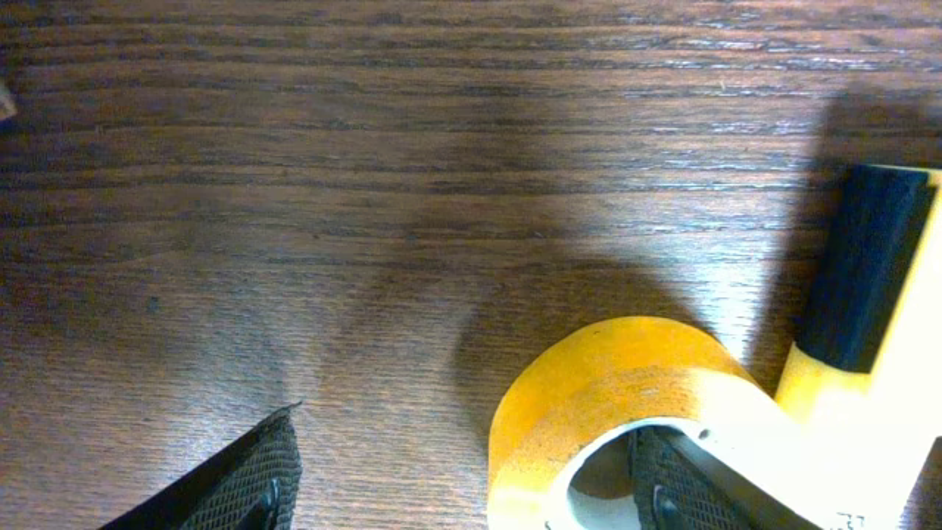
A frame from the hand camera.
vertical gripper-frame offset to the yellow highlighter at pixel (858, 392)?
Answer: 0.02 m up
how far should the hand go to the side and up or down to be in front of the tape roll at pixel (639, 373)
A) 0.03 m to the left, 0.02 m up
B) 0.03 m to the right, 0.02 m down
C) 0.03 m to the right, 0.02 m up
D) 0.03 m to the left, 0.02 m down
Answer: C
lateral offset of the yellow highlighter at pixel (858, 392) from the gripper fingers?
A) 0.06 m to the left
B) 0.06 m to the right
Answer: B
